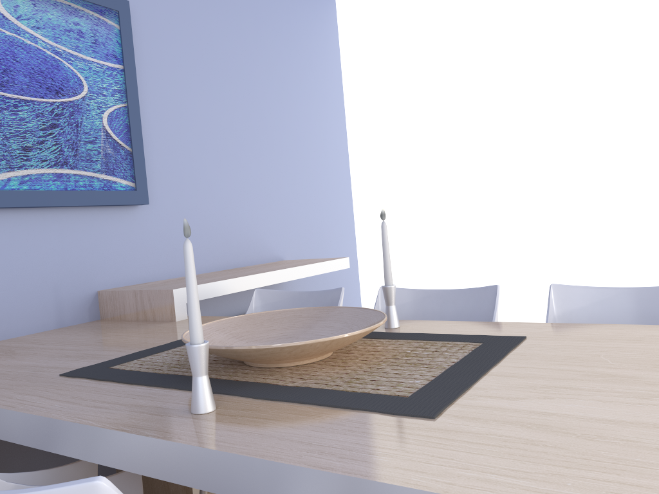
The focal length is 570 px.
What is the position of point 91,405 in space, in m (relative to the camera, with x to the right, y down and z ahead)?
(-0.47, 0.31, 1.12)

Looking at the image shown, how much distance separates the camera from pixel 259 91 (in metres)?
3.36

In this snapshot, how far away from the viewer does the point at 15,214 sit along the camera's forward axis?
2.12m

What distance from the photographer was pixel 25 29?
212cm

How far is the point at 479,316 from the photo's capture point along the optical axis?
1888 mm

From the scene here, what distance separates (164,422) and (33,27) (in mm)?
1823

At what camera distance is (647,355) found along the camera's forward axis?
1.13 meters

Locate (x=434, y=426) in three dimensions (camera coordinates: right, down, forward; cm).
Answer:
(16, 27, 85)

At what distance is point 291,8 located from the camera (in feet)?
12.1

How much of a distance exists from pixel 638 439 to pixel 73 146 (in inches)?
85.7

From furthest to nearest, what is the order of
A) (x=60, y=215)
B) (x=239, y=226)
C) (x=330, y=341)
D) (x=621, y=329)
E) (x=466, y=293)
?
(x=239, y=226) > (x=60, y=215) > (x=466, y=293) > (x=621, y=329) > (x=330, y=341)

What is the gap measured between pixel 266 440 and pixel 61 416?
46 centimetres

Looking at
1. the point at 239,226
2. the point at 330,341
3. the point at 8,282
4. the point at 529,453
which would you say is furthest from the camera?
the point at 239,226

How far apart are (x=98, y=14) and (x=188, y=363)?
67.6 inches

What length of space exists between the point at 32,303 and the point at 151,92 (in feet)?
3.68

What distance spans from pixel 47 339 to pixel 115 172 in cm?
78

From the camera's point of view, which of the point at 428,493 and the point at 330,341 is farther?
the point at 330,341

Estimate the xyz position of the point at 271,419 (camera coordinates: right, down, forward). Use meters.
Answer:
(-0.10, 0.29, 0.95)

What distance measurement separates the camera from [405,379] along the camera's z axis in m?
1.11

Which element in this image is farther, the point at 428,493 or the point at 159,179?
the point at 159,179

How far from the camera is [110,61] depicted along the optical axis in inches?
95.6

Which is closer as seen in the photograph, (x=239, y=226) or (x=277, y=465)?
(x=277, y=465)

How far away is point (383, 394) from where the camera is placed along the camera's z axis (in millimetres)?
1023
